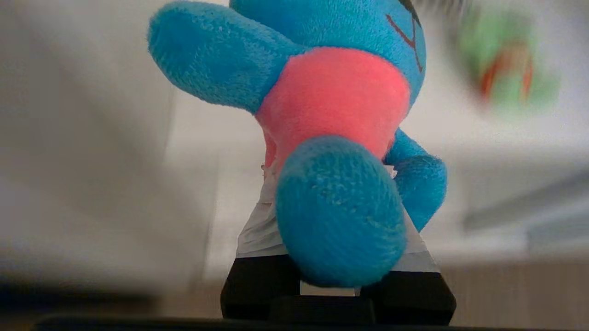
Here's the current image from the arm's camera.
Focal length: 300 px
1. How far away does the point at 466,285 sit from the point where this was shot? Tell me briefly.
Around 89.1 cm.
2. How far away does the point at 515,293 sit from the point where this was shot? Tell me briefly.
Around 89.7 cm.
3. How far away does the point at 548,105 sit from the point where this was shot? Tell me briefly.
Around 50.5 cm.
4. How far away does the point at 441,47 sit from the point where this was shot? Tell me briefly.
Around 53.4 cm.
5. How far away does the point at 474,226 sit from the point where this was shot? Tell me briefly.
Around 86.7 cm.
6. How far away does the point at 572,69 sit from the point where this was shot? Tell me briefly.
Around 55.4 cm.
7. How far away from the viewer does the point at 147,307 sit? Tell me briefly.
It's 75.6 cm away.
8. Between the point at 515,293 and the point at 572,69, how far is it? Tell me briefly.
It comes to 67.6 cm.
